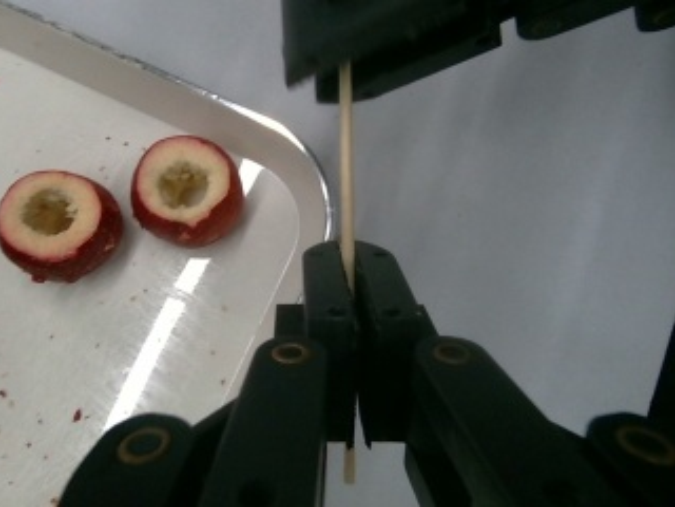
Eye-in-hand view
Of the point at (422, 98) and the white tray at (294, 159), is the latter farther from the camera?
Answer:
no
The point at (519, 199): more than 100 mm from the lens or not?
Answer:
yes
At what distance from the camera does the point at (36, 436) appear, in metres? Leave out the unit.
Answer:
0.120
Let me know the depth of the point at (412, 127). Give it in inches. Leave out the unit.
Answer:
6.1
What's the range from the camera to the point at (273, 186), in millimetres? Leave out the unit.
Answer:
142
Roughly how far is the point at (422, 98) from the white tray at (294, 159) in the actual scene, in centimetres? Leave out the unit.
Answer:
5.4
